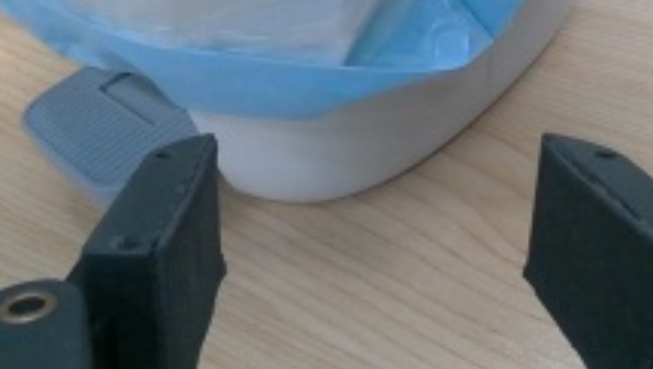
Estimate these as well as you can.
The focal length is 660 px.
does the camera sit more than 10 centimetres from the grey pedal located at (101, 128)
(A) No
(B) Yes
(B) Yes
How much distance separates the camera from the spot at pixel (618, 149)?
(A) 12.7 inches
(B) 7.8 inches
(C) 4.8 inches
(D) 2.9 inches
(B) 7.8 inches
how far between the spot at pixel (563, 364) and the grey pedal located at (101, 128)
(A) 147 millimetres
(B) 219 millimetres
(A) 147 millimetres
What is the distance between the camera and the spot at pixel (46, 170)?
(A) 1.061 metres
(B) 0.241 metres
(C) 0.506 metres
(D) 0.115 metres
(B) 0.241 metres
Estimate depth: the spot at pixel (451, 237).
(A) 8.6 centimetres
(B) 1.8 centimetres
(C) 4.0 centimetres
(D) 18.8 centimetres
(D) 18.8 centimetres
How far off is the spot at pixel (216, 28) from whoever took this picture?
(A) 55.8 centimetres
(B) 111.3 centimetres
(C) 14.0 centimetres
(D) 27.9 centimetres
(C) 14.0 centimetres
